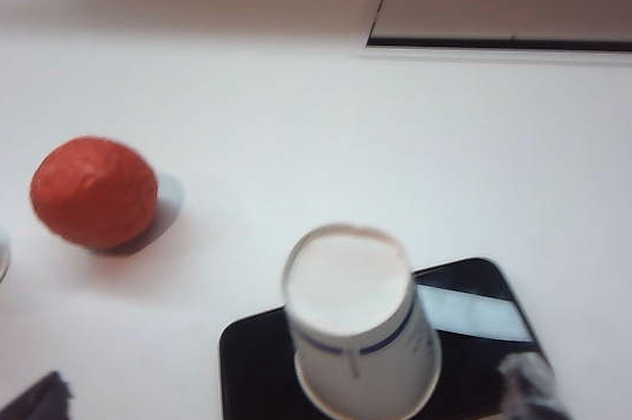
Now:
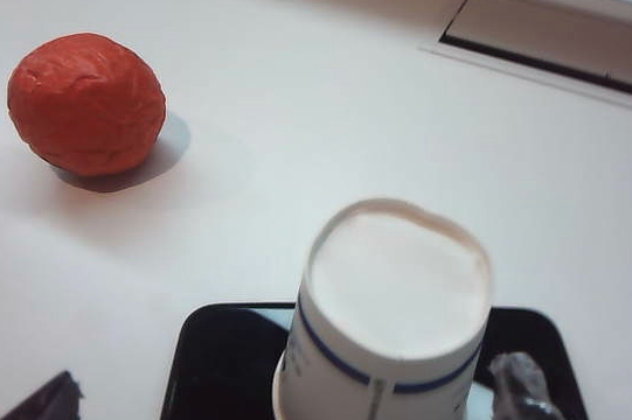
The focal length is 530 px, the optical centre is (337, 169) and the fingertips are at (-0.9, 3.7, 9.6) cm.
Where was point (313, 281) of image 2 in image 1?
[290, 297]
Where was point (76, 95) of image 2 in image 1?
[85, 192]
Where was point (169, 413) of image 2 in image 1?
[228, 405]
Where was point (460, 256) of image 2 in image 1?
[385, 251]
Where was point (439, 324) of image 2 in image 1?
[377, 303]
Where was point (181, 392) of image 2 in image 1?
[232, 388]
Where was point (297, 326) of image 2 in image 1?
[291, 327]
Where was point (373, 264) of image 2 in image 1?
[327, 274]
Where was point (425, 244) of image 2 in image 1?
[360, 249]
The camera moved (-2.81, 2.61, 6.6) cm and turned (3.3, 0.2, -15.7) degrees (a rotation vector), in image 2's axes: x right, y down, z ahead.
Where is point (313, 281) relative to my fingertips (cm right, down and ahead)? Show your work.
Match in image 1: (290, 297)
Lens distortion: small
With the camera's turn undone = (290, 297) rotated by (-3.3, -0.2, 15.7) degrees = (250, 311)
Shift in x = 250 - 313 = -63 px
Pixels from centre = 250 - 337 = -87 px
Depth = (focal length × move right - pixels from centre × move ahead) / shift = (530 × (-2.81) - (-87) × 6.6) / (-63) = (-1489.3 - (-574.2)) / (-63) = -915.1 / (-63) = 14.5 cm
Right of the camera = (x - centre x) × depth / focal length = (313 - 337) × 14.5 / 530 = -0.7 cm
Down from the camera = (y - centre y) × depth / focal length = (281 - 169) × 14.5 / 530 = 3.1 cm
From the fingertips = (right, down, depth) - fingertips = (-0.7, 3.1, 14.5) - (-0.9, 3.7, 9.6) = (0.2, -0.6, 4.9) cm
Would the fingertips close on that exact spot? no
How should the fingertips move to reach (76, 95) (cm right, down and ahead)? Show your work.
Match in image 1: (85, 192)
Lens distortion: small
With the camera's turn undone = (85, 192) rotated by (-3.3, -0.2, 15.7) degrees = (82, 153)
Shift in y = 153 - 95 = 58 px
Pixels from centre = 153 - 169 = -16 px
Depth = (focal length × move down - pixels from centre × move ahead) / shift = (530 × 2.61 - (-16) × 6.6) / 58 = (1383.3 - (-105.6)) / 58 = 1488.9 / 58 = 25.7 cm
Right of the camera = (x - centre x) × depth / focal length = (76 - 337) × 25.7 / 530 = -12.7 cm
Down from the camera = (y - centre y) × depth / focal length = (95 - 169) × 25.7 / 530 = -3.6 cm
From the fingertips = (right, down, depth) - fingertips = (-12.7, -3.6, 25.7) - (-0.9, 3.7, 9.6) = (-11.8, -7.3, 16.1) cm
Would the fingertips close on that exact spot? no
